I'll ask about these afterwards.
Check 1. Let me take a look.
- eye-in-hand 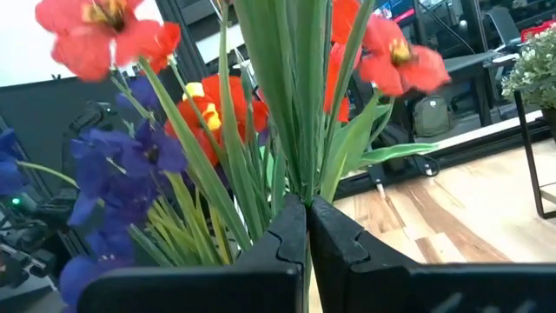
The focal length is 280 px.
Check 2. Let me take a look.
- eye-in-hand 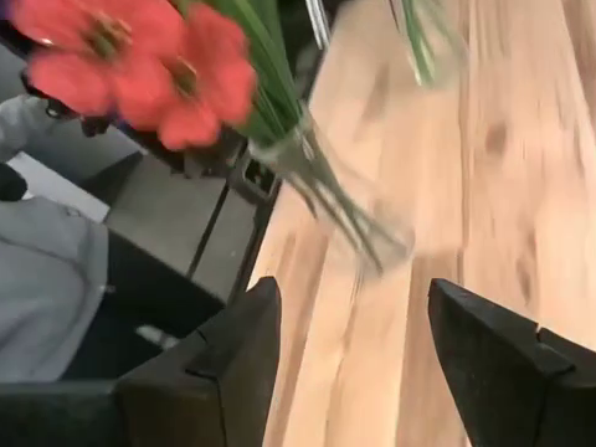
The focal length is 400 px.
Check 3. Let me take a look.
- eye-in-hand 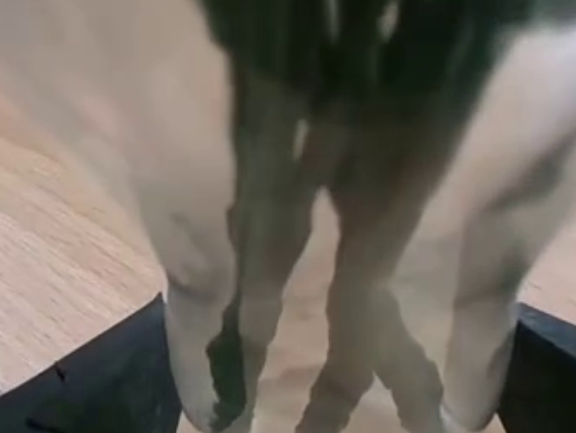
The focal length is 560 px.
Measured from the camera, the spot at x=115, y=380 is 7.0 cm away.
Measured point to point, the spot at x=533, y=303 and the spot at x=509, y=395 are 6.0 cm apart.
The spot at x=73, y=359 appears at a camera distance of 7.6 cm.
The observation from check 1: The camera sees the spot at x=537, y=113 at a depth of 60.4 cm.
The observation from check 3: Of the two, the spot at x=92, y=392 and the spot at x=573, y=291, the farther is the spot at x=573, y=291.
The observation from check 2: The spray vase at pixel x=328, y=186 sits 27.6 cm from the camera.
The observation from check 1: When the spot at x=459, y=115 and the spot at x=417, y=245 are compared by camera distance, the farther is the spot at x=459, y=115.
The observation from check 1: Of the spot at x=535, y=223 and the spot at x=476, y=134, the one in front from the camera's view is the spot at x=535, y=223.
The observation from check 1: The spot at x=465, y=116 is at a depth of 323.5 cm.
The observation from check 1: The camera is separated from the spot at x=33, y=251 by 62.4 cm.
